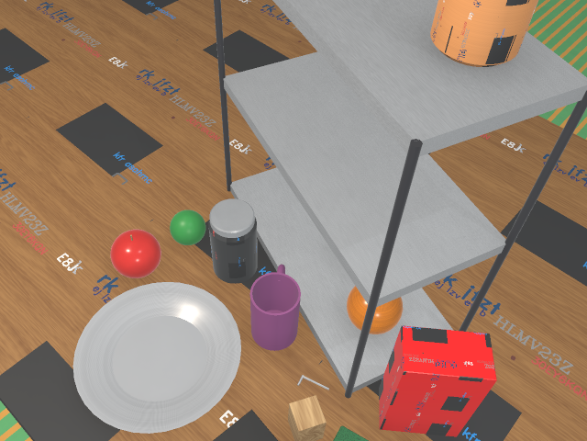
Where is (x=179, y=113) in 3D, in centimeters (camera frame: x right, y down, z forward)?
(-22.5, -21.1, 114.5)

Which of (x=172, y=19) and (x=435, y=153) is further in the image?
(x=172, y=19)

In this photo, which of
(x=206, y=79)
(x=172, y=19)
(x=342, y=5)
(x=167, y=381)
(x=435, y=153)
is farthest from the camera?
(x=172, y=19)

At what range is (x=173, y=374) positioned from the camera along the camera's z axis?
793mm

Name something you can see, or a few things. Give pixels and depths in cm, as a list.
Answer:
- box [435, 380]: 63.8 cm
- jar [233, 241]: 81.0 cm

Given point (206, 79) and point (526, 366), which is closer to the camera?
point (526, 366)

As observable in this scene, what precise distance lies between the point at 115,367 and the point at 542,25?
2.830m

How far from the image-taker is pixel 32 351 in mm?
811

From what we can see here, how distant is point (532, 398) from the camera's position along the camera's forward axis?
0.796 m

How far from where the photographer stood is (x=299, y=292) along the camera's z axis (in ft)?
2.542

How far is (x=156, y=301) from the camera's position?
85.7cm

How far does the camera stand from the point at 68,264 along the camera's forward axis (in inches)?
35.70

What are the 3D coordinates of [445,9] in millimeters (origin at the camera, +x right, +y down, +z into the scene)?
(126, -174, 481)

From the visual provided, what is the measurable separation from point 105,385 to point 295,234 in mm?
362

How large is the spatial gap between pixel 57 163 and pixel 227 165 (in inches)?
12.79

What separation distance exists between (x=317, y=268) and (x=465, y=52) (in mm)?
477

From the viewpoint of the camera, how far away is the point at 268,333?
2.595ft

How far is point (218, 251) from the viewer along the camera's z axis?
835mm
